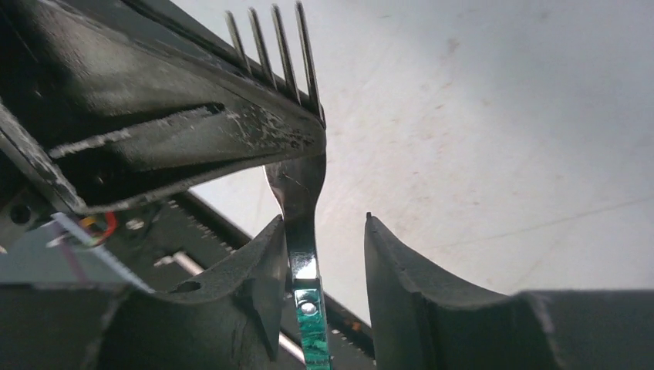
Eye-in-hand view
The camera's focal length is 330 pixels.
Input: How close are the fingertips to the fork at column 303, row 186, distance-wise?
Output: 2.9 centimeters
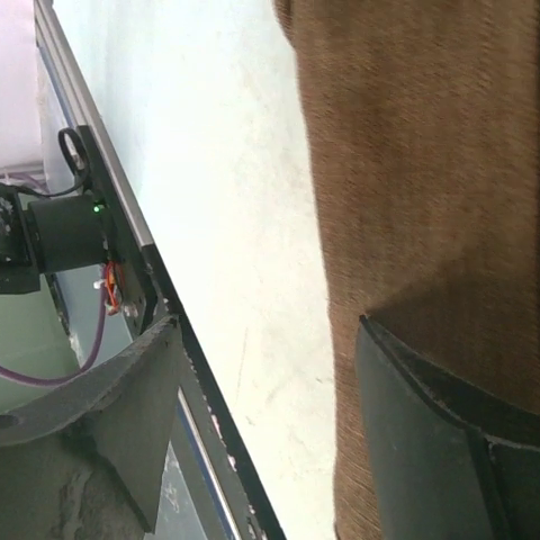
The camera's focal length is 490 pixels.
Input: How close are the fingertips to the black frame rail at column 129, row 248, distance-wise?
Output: 27.1 centimeters
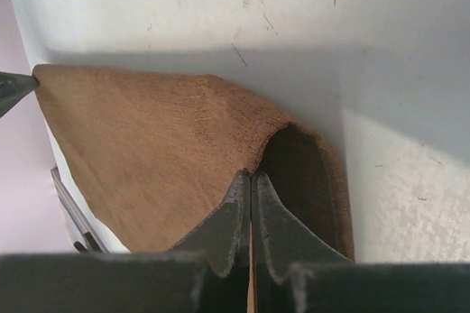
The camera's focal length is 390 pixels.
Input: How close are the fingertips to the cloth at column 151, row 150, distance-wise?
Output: 15.8 centimeters
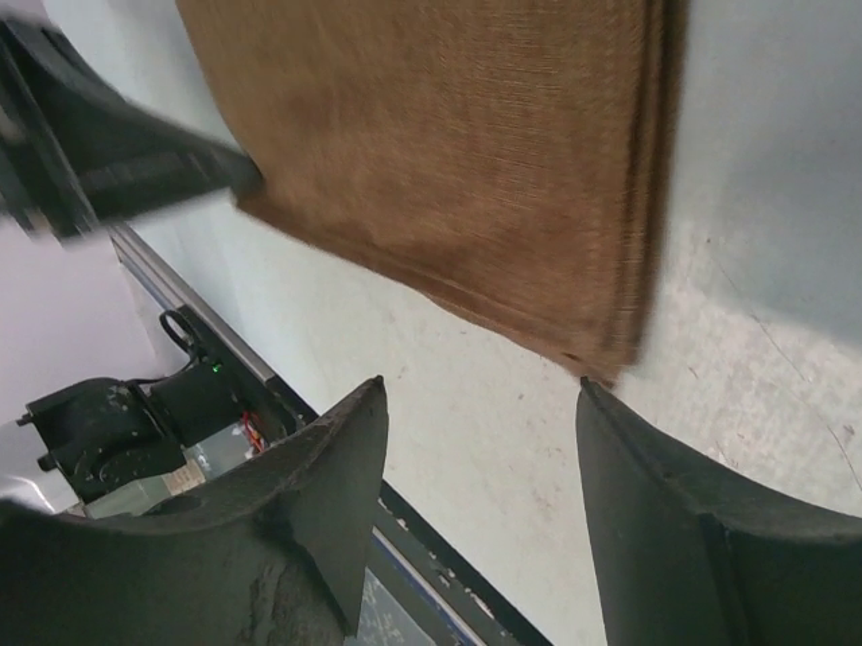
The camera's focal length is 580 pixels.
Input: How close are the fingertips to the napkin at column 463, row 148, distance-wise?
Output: 8.5 centimeters
